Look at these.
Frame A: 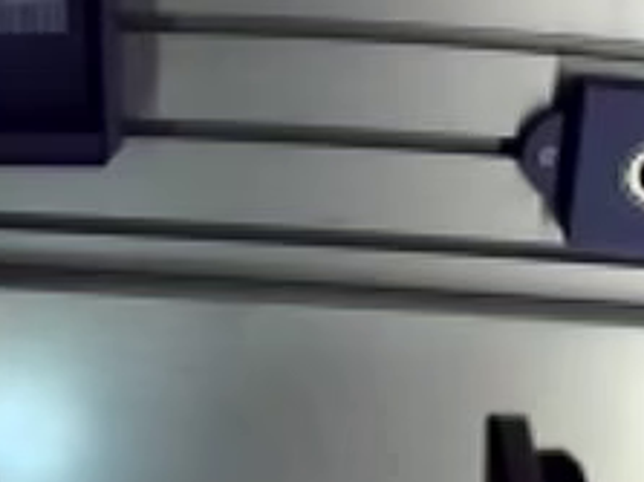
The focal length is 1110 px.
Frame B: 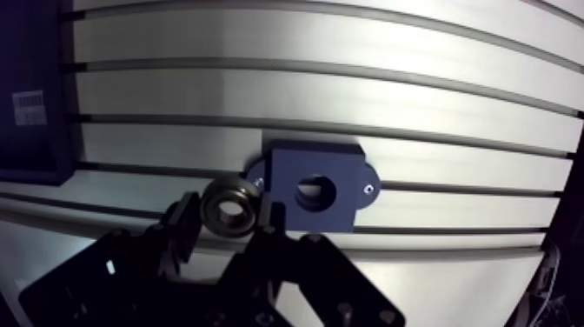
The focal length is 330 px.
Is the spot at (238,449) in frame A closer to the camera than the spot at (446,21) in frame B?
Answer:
nope
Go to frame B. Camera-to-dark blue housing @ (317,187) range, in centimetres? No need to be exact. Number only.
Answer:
29
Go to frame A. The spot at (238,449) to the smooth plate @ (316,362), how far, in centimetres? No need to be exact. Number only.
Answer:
7
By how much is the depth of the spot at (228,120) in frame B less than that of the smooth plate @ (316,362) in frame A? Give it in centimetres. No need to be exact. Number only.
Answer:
26
